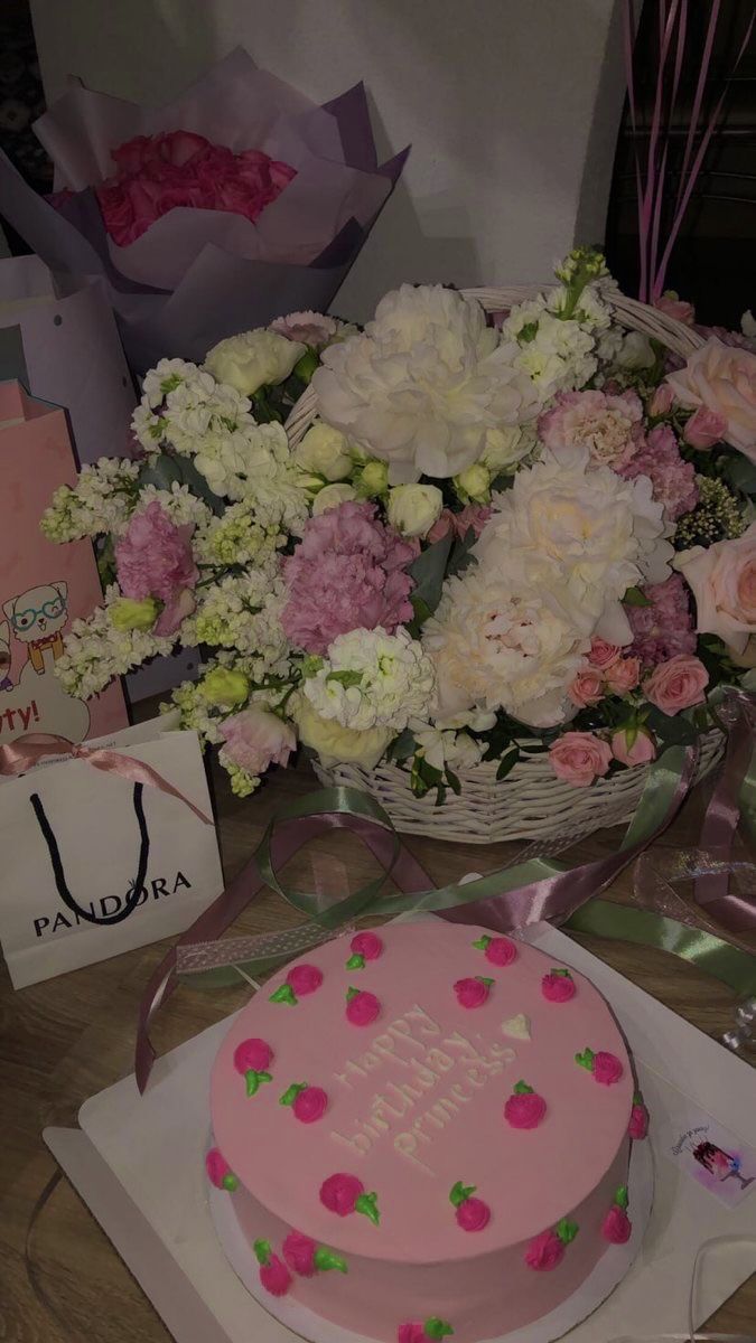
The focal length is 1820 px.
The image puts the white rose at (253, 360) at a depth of 1199 millimeters.
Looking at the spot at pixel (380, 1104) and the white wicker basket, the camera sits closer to the spot at pixel (380, 1104).
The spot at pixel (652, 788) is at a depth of 1255 millimeters.
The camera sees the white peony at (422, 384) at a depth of 1108 millimeters.
